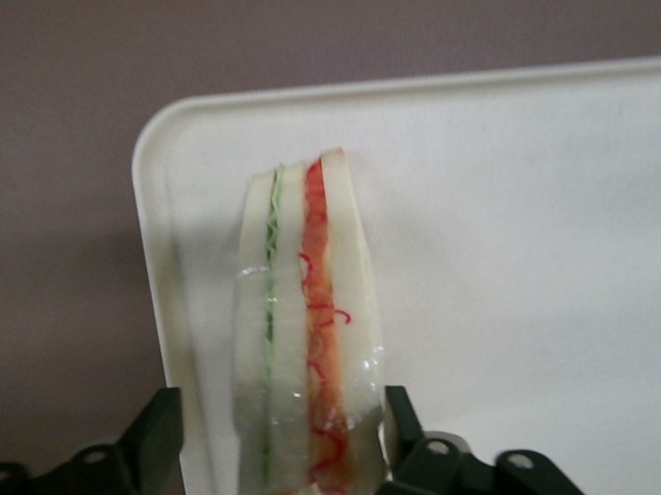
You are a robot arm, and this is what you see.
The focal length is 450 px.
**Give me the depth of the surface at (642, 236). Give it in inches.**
8.8in

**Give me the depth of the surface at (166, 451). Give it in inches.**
5.4in

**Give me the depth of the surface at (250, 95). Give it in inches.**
8.4in

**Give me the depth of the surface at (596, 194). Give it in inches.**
8.6in

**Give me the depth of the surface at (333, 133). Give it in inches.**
8.5in

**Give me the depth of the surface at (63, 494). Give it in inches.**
3.9in

